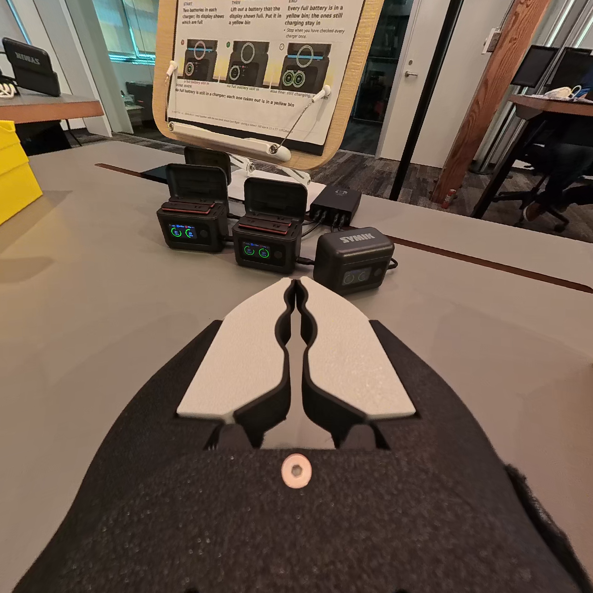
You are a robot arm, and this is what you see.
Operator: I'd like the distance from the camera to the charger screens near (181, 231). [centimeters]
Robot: I'd say 31.0 centimetres.
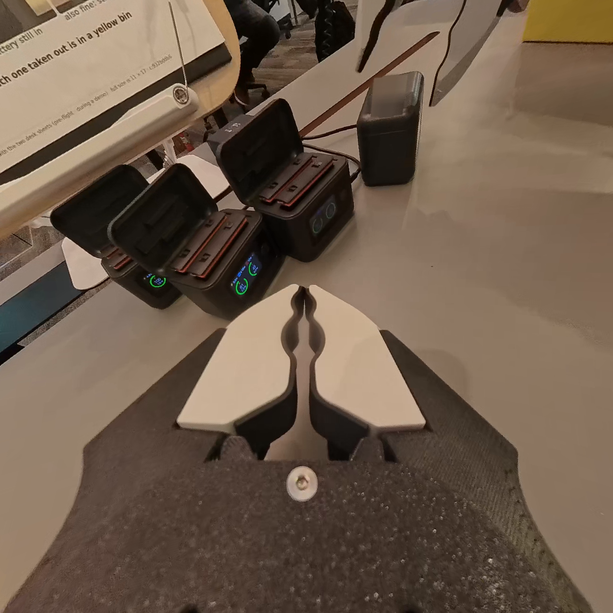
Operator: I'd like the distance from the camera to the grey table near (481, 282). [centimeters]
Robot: I'd say 16.9 centimetres.
